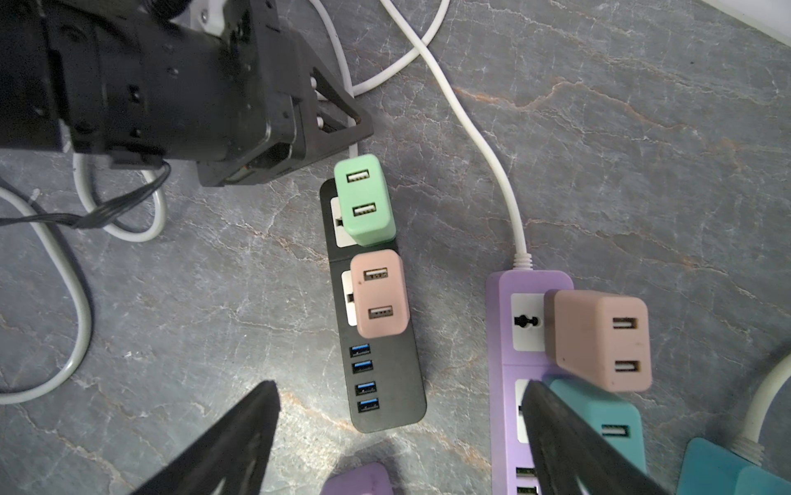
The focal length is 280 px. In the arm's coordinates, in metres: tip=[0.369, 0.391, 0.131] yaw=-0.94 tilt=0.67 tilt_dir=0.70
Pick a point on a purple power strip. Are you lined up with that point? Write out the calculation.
Purple power strip: at (515, 365)
Going straight down, the gripper lands at: (402, 351)
Offset right in the picture: about 0.071 m
Offset up in the picture: about -0.008 m
Picture right, in the arm's axes = (cos(yaw), sin(yaw)) = (cos(-0.94), sin(-0.94)) = (0.590, -0.808)
Picture up, in the arm's axes = (-sin(yaw), cos(yaw)) = (0.808, 0.590)
Move = offset right * picture right + offset up * picture up = 0.071 * (0.590, -0.808) + (-0.008) * (0.808, 0.590) = (0.035, -0.062) m
Target = tip + move = (0.369, 0.391) + (0.035, -0.062) = (0.404, 0.329) m
Length of the move = sqrt(0.035^2 + (-0.062)^2) = 0.071 m
Lined up (within 0.02 m)? 0.071 >= 0.02, so no
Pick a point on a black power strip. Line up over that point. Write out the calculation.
Black power strip: at (385, 390)
Going straight down, the gripper lands at: (402, 351)
Offset right in the picture: about -0.011 m
Offset up in the picture: about -0.023 m
Picture right, in the arm's axes = (cos(yaw), sin(yaw)) = (cos(-0.94), sin(-0.94)) = (0.590, -0.808)
Picture up, in the arm's axes = (-sin(yaw), cos(yaw)) = (0.808, 0.590)
Move = offset right * picture right + offset up * picture up = -0.011 * (0.590, -0.808) + (-0.023) * (0.808, 0.590) = (-0.025, -0.005) m
Target = tip + move = (0.369, 0.391) + (-0.025, -0.005) = (0.344, 0.386) m
Length of the move = sqrt((-0.025)^2 + (-0.005)^2) = 0.025 m
Already lined up (within 0.02 m)? 0.025 >= 0.02, so no
